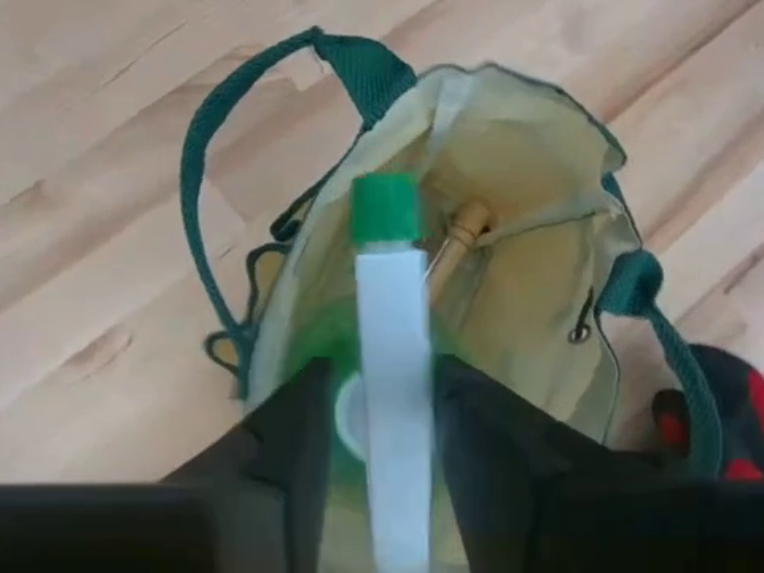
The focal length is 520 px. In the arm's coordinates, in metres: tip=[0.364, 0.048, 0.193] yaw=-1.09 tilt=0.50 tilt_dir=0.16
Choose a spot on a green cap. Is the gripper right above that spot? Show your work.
Green cap: at (384, 191)
Spot straight below the gripper: (386, 377)
Gap right in the image ≈ -0.002 m
Gap up in the image ≈ 0.037 m
Image right, in the arm's axes = (cos(yaw), sin(yaw)) = (cos(-1.09), sin(-1.09)) = (0.462, -0.887)
Image up, in the arm's axes = (-sin(yaw), cos(yaw)) = (0.887, 0.462)
Move = gap right * image right + gap up * image up = -0.002 * (0.462, -0.887) + 0.037 * (0.887, 0.462) = (0.032, 0.019) m
Goal = tip + move = (0.364, 0.048) + (0.032, 0.019) = (0.396, 0.067) m
Length of the move = sqrt(0.032^2 + 0.019^2) = 0.037 m
Lined up (within 0.02 m)? 0.037 >= 0.02, so no
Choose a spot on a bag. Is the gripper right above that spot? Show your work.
Bag: at (548, 252)
Spot straight below the gripper: (386, 377)
Gap right in the image ≈ 0.115 m
Gap up in the image ≈ 0.053 m
Image right, in the arm's axes = (cos(yaw), sin(yaw)) = (cos(-1.09), sin(-1.09)) = (0.462, -0.887)
Image up, in the arm's axes = (-sin(yaw), cos(yaw)) = (0.887, 0.462)
Move = gap right * image right + gap up * image up = 0.115 * (0.462, -0.887) + 0.053 * (0.887, 0.462) = (0.100, -0.078) m
Goal = tip + move = (0.364, 0.048) + (0.100, -0.078) = (0.464, -0.030) m
Length of the move = sqrt(0.100^2 + (-0.078)^2) = 0.127 m
Lined up (within 0.02 m)? 0.127 >= 0.02, so no
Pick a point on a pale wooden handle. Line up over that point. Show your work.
Pale wooden handle: at (456, 245)
Spot straight below the gripper: (386, 377)
Gap right in the image ≈ 0.092 m
Gap up in the image ≈ 0.066 m
Image right, in the arm's axes = (cos(yaw), sin(yaw)) = (cos(-1.09), sin(-1.09)) = (0.462, -0.887)
Image up, in the arm's axes = (-sin(yaw), cos(yaw)) = (0.887, 0.462)
Move = gap right * image right + gap up * image up = 0.092 * (0.462, -0.887) + 0.066 * (0.887, 0.462) = (0.101, -0.051) m
Goal = tip + move = (0.364, 0.048) + (0.101, -0.051) = (0.465, -0.003) m
Length of the move = sqrt(0.101^2 + (-0.051)^2) = 0.113 m
Already lined up (within 0.02 m)? 0.113 >= 0.02, so no
